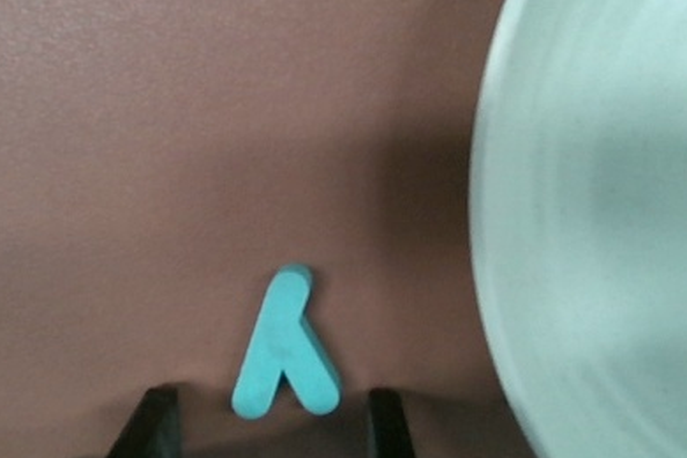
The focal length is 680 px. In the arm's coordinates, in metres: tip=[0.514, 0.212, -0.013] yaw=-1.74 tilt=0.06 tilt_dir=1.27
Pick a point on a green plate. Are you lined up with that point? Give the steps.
Green plate: at (679, 284)
Going straight down, the gripper lands at: (276, 430)
Offset right in the image ~ 0.088 m
Offset up in the image ~ 0.038 m
Image right, in the arm's axes = (cos(yaw), sin(yaw)) = (cos(-1.74), sin(-1.74)) = (-0.168, -0.986)
Image up, in the arm's axes = (-sin(yaw), cos(yaw)) = (0.986, -0.168)
Move = offset right * image right + offset up * image up = 0.088 * (-0.168, -0.986) + 0.038 * (0.986, -0.168) = (0.023, -0.093) m
New position = tip + move = (0.514, 0.212) + (0.023, -0.093) = (0.537, 0.119) m
Length of the move = sqrt(0.023**2 + (-0.093)**2) = 0.096 m
Lined up (within 0.02 m)? 0.096 >= 0.02, so no
